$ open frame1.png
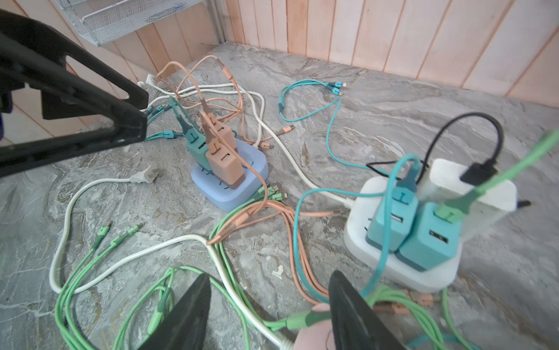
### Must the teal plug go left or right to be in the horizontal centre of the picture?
left

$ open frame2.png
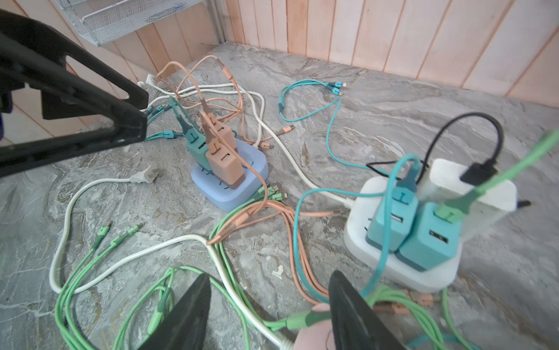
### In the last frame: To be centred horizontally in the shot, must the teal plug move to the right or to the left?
left

